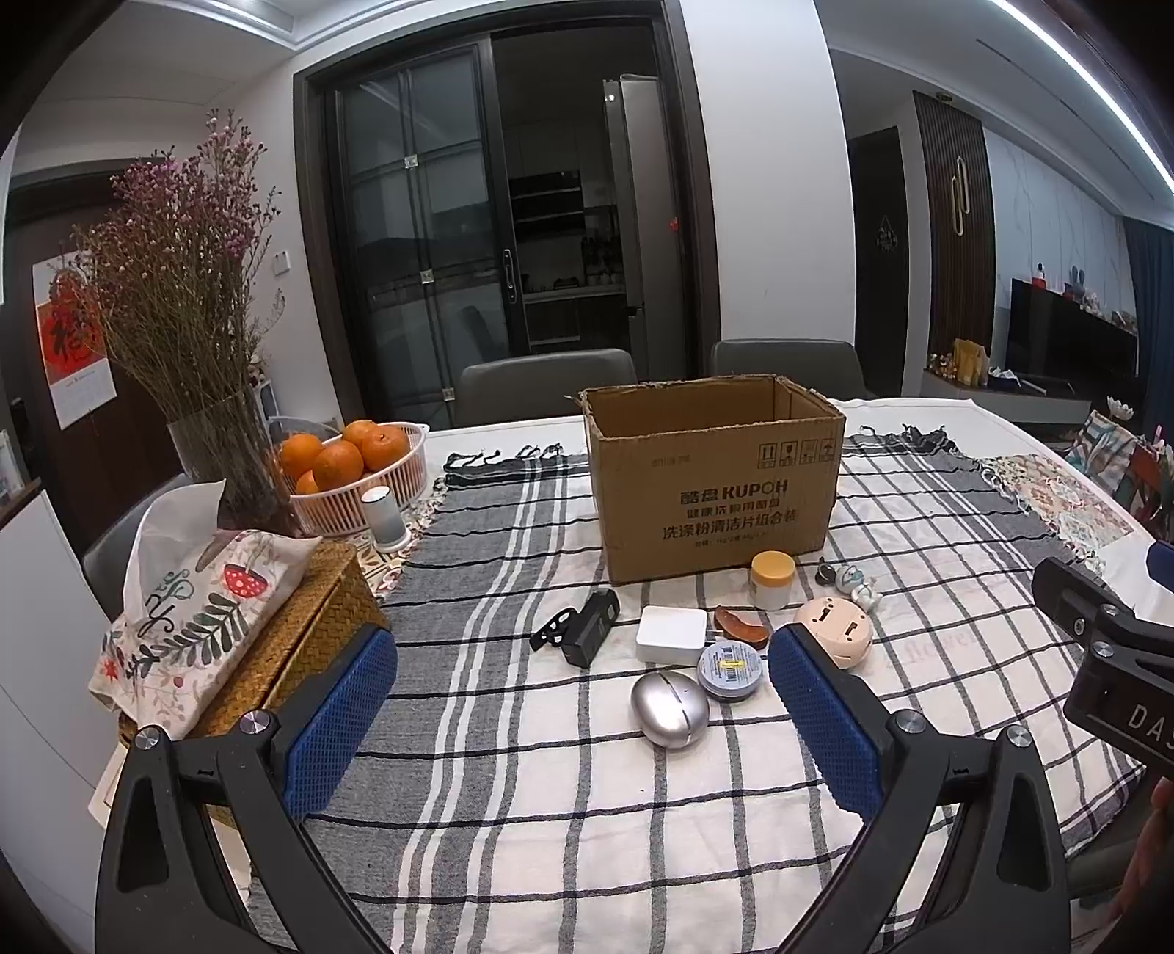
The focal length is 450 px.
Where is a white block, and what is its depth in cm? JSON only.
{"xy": [670, 635], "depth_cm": 33.6}
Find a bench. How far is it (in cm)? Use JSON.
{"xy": [954, 414], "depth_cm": 72.1}
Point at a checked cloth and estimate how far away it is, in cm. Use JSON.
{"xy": [514, 734], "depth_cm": 29.4}
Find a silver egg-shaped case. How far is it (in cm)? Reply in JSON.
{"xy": [670, 710], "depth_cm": 27.1}
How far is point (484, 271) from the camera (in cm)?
154.1
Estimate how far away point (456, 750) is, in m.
0.283
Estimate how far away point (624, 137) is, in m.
1.361
